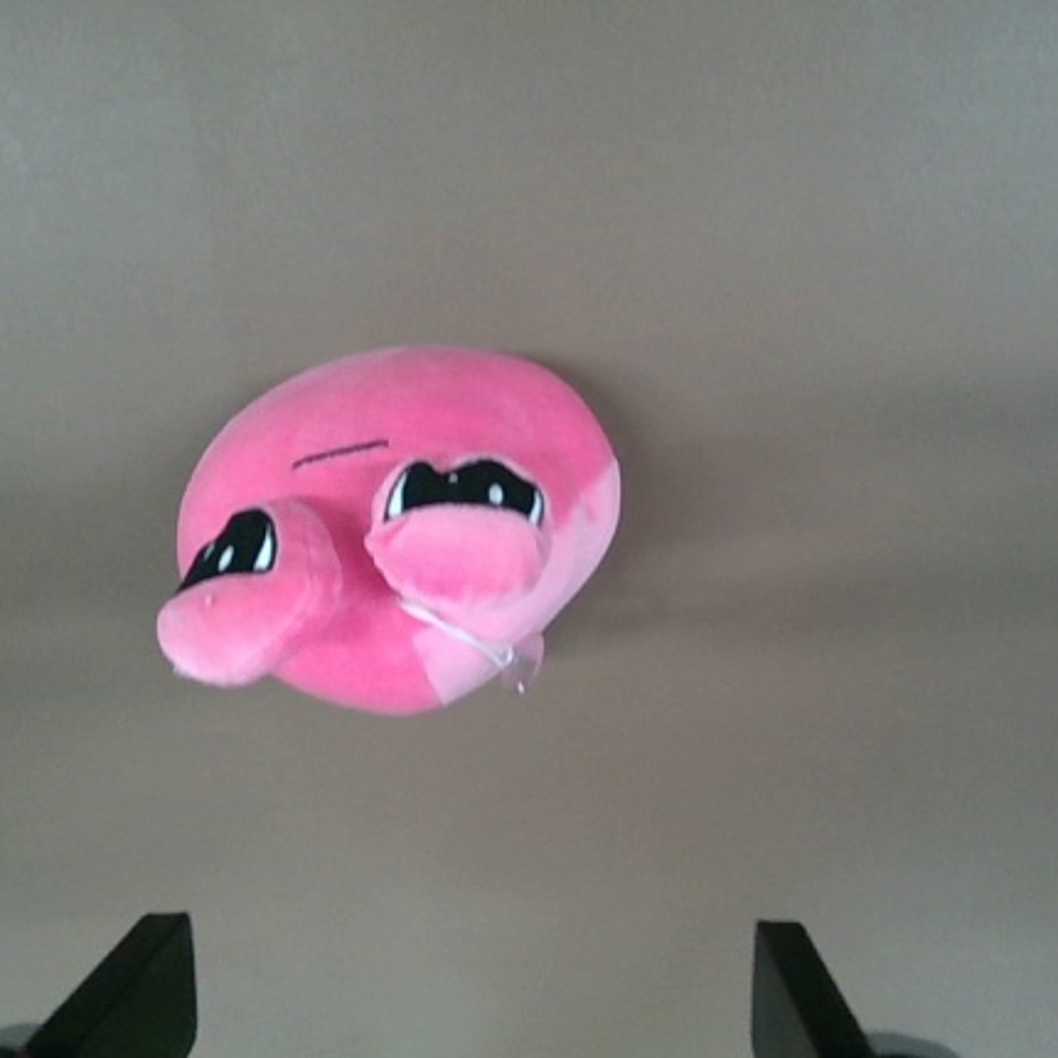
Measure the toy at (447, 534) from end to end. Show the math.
True span ≈ 16.5 cm
Edges: (185, 490), (599, 560)
Span in pixels = √((599 - 185)² + (560 - 490)²) = 420 px
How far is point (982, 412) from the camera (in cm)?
45.7
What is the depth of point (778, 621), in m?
0.49
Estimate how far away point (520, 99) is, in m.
0.41
